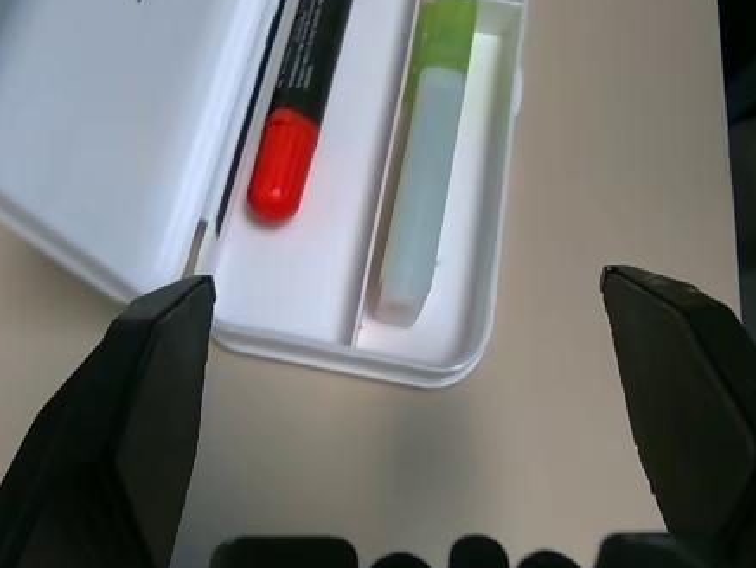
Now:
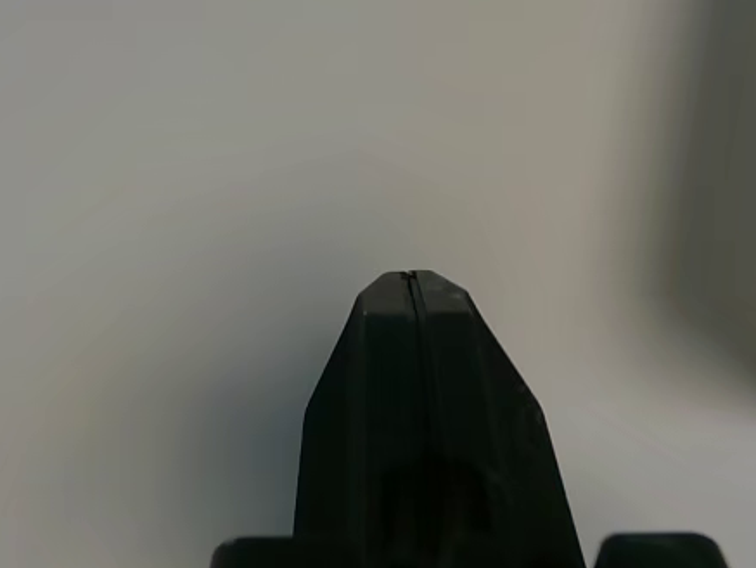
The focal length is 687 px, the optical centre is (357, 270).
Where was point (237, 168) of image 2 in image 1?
out of view
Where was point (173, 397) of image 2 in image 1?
out of view
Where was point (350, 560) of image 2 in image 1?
on the gripper
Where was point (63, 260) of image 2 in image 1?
out of view
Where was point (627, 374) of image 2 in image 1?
[79, 334]
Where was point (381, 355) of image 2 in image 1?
on the gripper
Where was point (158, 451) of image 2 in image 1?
out of view
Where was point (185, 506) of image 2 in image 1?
out of view
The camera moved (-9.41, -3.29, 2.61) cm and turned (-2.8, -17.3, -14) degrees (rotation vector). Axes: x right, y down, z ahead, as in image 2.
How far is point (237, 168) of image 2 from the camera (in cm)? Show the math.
Match in image 1: out of view, so can't triangulate
Estimated depth ≈ 22.2 cm
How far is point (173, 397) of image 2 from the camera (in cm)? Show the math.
Match in image 1: out of view, so can't triangulate
Estimated depth ≈ 19.8 cm
